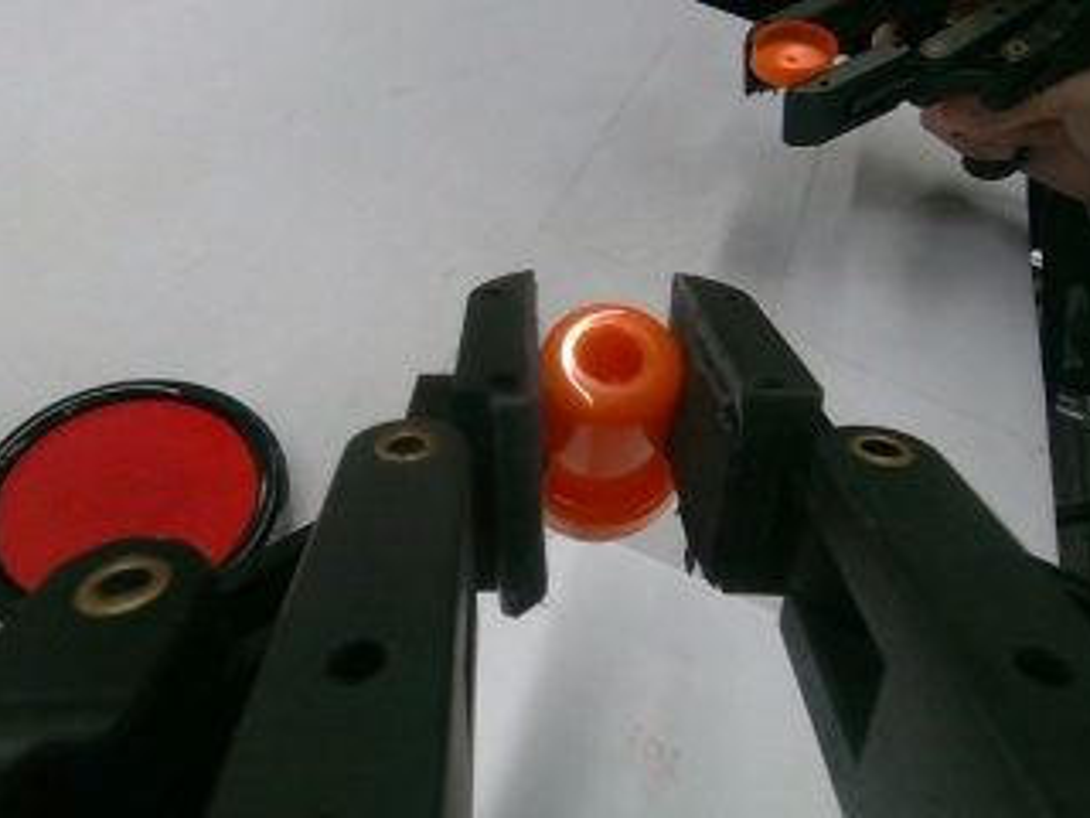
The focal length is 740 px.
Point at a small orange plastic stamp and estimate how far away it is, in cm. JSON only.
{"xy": [795, 46], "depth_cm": 24.1}
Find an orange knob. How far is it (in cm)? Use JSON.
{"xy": [608, 349], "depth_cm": 9.5}
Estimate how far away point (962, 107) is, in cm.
26.3
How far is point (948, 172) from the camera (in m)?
0.366
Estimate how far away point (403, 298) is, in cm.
24.1
